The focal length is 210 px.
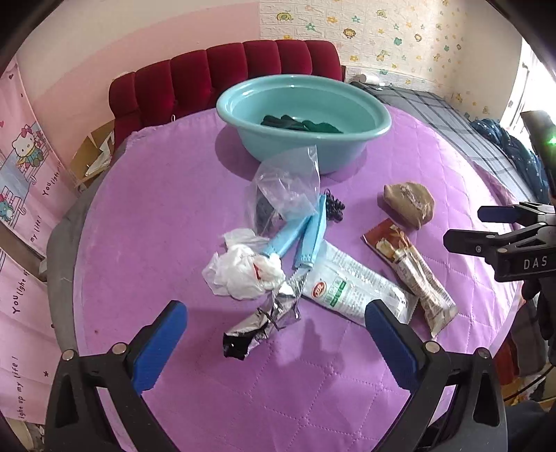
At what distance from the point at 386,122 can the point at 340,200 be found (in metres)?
0.138

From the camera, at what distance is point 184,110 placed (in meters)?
0.831

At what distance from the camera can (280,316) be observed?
7.12 inches

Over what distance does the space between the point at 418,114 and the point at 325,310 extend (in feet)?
4.469

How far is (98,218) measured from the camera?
26.5 centimetres

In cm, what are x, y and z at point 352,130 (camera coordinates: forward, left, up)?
(34.9, -15.0, 21.0)

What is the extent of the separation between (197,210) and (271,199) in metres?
0.124

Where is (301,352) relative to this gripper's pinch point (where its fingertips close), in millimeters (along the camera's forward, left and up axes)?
(56, -27, -74)

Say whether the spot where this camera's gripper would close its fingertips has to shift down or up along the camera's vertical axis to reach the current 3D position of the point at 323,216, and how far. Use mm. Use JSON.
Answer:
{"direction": "up", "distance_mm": 61}

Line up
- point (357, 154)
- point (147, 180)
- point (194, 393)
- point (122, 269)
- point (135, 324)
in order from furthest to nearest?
point (147, 180) → point (357, 154) → point (122, 269) → point (135, 324) → point (194, 393)

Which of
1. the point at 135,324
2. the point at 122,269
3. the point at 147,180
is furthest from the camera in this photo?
the point at 147,180

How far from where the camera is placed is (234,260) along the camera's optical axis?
0.196m

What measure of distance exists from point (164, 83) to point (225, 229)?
967 millimetres

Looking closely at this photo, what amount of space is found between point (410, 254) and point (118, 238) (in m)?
0.391

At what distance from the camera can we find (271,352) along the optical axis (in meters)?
0.188

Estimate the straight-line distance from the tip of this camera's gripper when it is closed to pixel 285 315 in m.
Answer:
0.062

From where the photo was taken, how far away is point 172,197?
0.286 meters

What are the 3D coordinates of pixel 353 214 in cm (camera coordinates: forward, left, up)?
(27.2, -10.7, 3.6)

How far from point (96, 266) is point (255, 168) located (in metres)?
0.283

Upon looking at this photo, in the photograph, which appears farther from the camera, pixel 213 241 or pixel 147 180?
pixel 147 180

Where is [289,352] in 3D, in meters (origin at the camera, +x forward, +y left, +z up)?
(0.188, -0.015, -0.108)

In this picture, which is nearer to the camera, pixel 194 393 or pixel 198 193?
pixel 194 393

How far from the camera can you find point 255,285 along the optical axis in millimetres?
189

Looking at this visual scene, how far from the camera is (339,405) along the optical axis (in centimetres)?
15.6

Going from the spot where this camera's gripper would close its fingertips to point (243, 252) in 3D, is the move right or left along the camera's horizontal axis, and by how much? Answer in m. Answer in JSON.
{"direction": "left", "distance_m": 0.029}

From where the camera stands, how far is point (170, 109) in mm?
793

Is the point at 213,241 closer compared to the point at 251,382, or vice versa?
the point at 251,382
